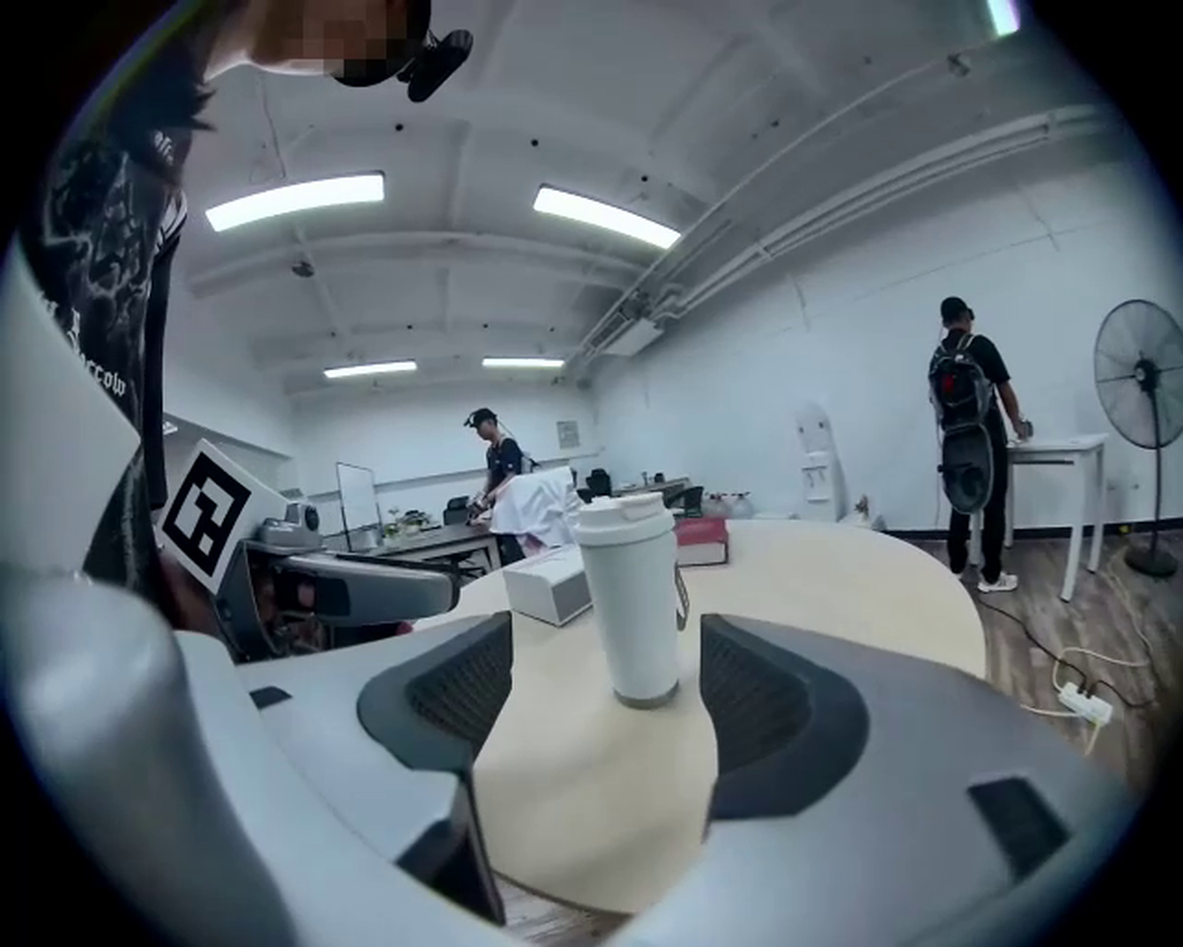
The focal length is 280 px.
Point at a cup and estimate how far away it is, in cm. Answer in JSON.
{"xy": [633, 596], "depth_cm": 21.4}
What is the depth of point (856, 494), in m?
2.022
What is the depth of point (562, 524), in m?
1.355
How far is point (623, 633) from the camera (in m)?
0.220
